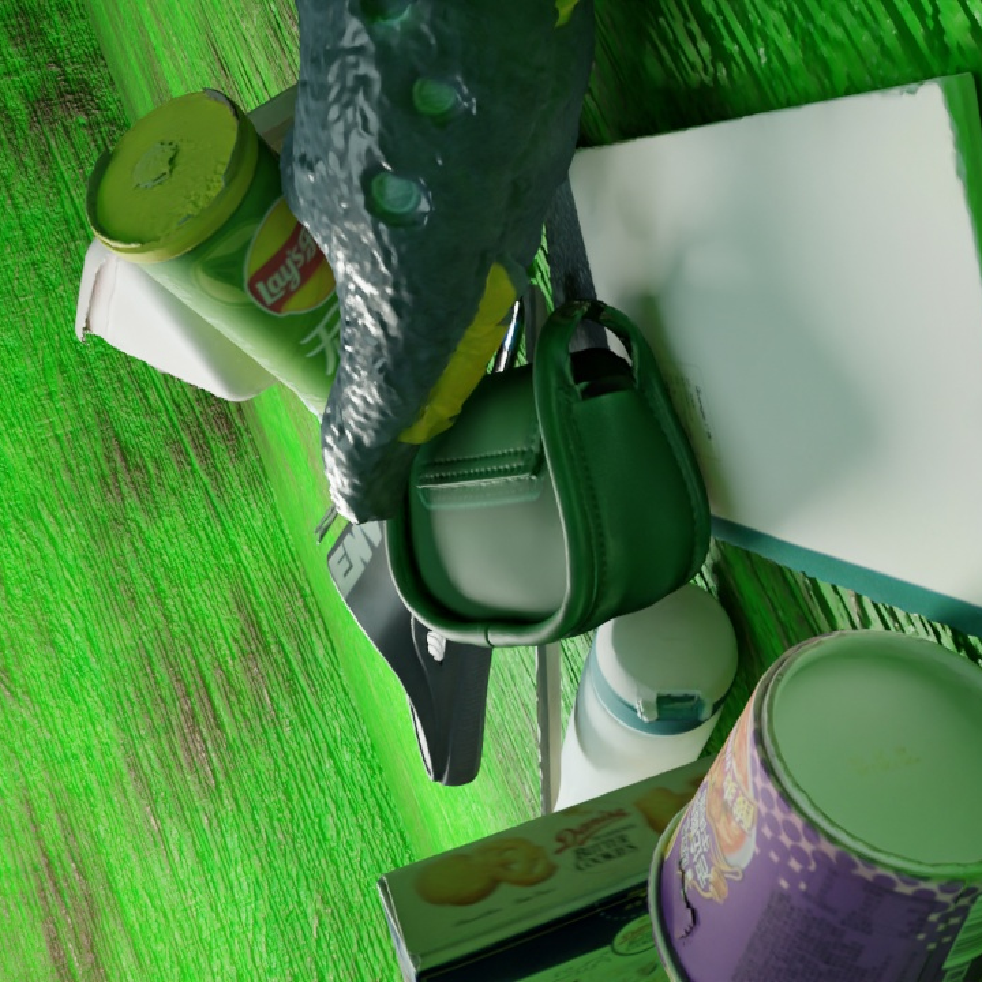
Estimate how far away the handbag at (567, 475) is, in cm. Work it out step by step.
Edges: (561, 305), (561, 640)
Real size parallel to the image plane ≈ 12.8 cm
Apparent size = 640 - 305 = 335 px
Focal length ≈ 1250 px
Distance from the camera = focal length * real size / apparent size = 1250 * 12.8 / 335 = 47.8 cm
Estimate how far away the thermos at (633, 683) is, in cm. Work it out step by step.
Edges: (705, 590), (552, 809)
Real size parallel to the image plane ≈ 12.9 cm
Apparent size = sqrt((705 - 552)^2 + (809 - 590)^2) = 267 px
Distance from the camera = focal length * real size / apparent size = 1250 * 12.9 / 267 = 60.4 cm
